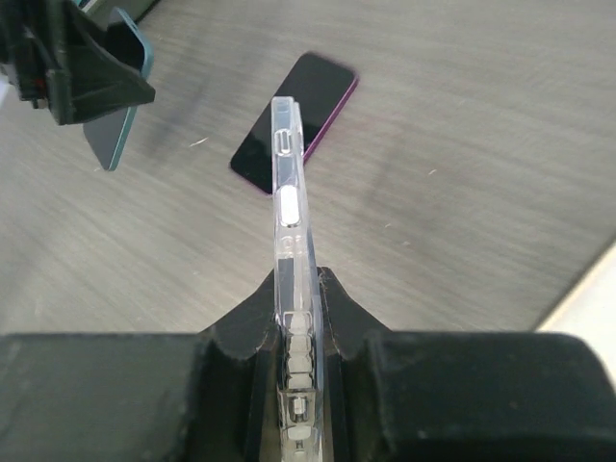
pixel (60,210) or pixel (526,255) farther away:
pixel (60,210)
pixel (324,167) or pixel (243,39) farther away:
pixel (243,39)
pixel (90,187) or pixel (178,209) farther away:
pixel (90,187)
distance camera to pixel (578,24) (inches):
12
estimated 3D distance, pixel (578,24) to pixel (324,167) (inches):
9
